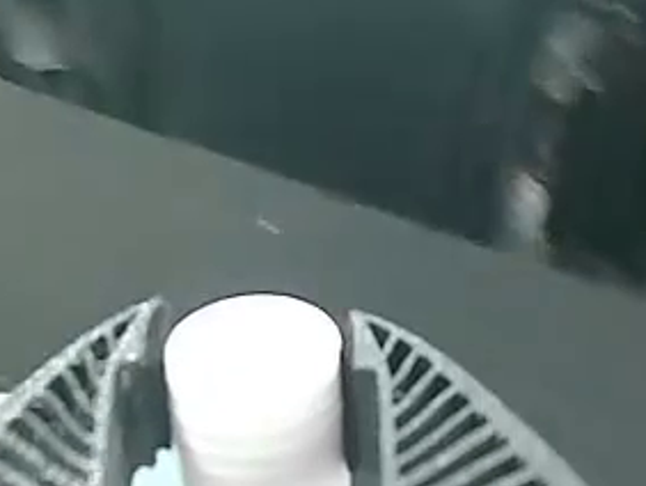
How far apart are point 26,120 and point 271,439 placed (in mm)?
558

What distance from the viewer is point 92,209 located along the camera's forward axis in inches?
22.24

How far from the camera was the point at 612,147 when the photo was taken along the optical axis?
62.93 inches

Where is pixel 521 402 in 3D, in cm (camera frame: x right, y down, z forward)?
(8.6, 6.9, 46.1)

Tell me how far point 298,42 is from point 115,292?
1.118 feet

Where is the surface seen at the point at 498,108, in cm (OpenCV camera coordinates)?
(13.6, -10.4, 80.1)

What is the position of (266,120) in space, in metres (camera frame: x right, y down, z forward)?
(-0.045, -0.099, 0.830)

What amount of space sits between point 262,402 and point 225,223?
442 millimetres

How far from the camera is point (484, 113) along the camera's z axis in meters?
0.80

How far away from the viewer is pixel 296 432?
4.90 inches

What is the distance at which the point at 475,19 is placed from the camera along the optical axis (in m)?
0.76

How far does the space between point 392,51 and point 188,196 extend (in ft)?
0.88

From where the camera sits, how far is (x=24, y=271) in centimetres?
51.6

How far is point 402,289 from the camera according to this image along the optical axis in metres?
0.52

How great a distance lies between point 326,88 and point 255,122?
0.07 meters

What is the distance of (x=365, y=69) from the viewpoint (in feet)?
2.60

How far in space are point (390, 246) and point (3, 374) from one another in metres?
0.21

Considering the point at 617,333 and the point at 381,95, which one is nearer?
the point at 617,333

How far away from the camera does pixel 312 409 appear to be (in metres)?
0.12
